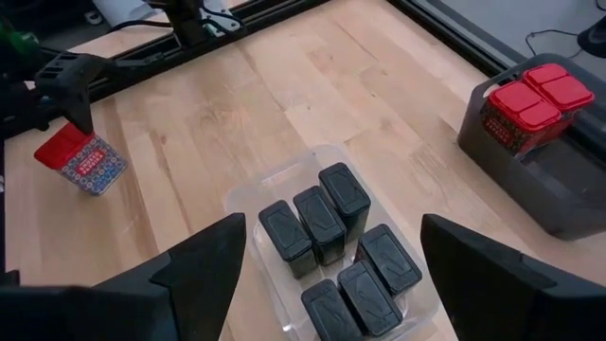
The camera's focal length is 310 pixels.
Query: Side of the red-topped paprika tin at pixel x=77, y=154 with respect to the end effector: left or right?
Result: Left.
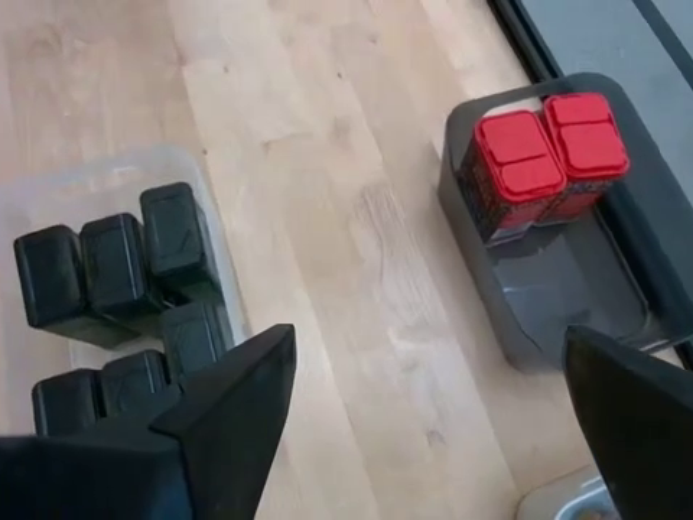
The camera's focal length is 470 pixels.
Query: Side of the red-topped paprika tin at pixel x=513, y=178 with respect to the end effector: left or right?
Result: Right.
